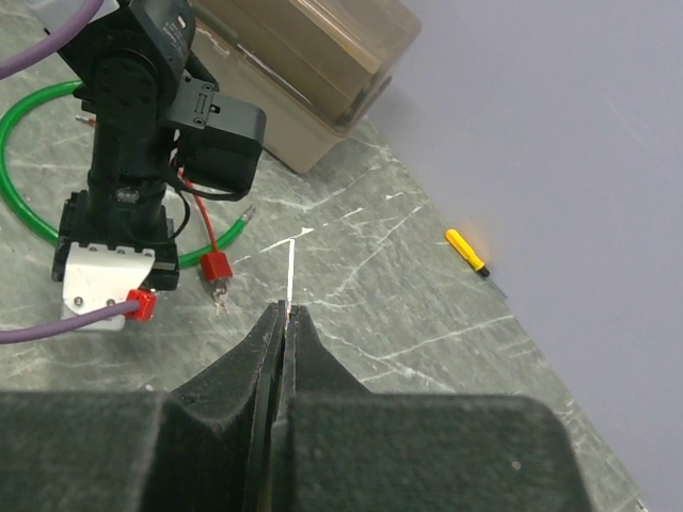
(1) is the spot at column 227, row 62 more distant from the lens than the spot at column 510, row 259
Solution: No
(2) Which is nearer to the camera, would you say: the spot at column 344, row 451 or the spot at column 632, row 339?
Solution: The spot at column 344, row 451
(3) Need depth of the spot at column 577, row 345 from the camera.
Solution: 749 millimetres
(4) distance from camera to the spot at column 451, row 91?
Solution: 747 millimetres
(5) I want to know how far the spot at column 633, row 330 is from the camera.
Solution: 689 millimetres
